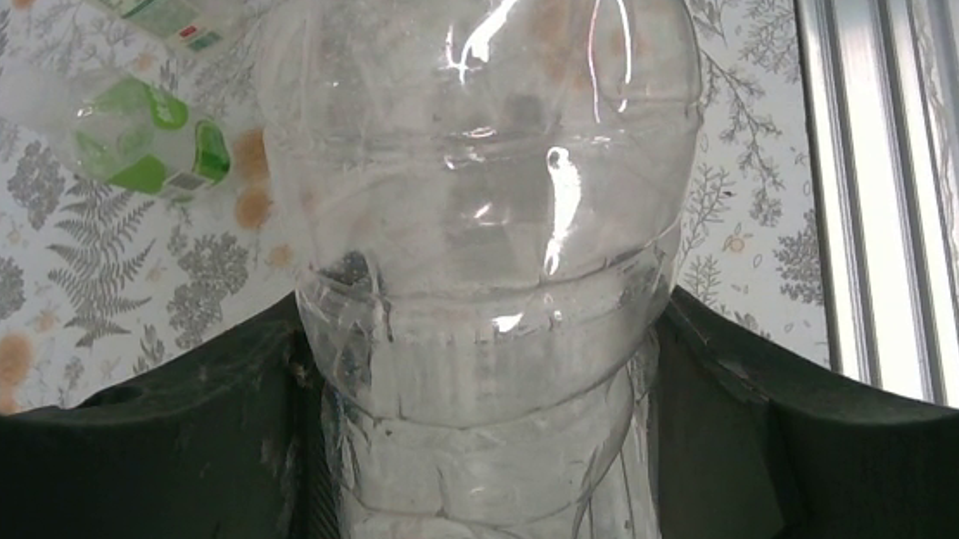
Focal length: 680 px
- The white cap seen at (37,97) would end up on which side, right or left, if the picture were turned through 180°? Return JSON.
- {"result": "right"}
- Answer false or true: the white cap seen at (37,97) would be the longer one if set beside the labelled bottle seen at (125,133). Return JSON.
- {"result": "false"}
- With a close-up lens at one fixed working distance, which of the white cap seen at (37,97) or the labelled bottle seen at (125,133) would take less scanning to image completely? Return JSON.
- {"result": "the white cap"}
- If you pull the white cap seen at (37,97) toward the centre of the photo, on which side of it are you, left or right? Return JSON.
- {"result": "right"}
